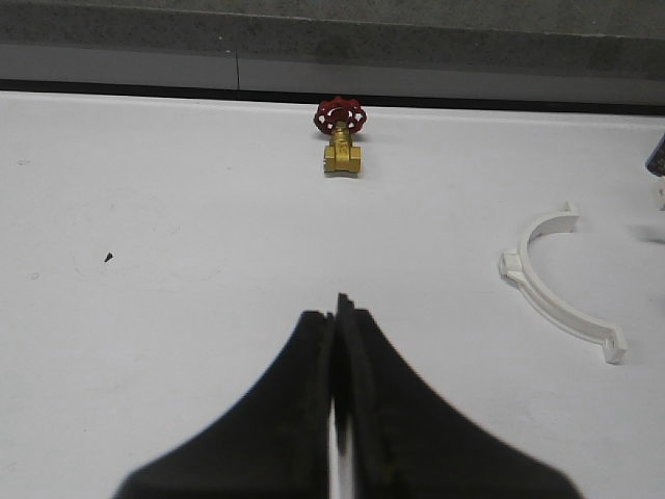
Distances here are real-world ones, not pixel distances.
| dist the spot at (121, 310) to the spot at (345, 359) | 30.6 cm |
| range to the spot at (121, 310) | 36.6 cm |
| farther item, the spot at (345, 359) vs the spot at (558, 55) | the spot at (558, 55) |
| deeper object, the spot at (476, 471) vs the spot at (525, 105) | the spot at (525, 105) |
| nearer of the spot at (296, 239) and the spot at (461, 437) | the spot at (461, 437) |
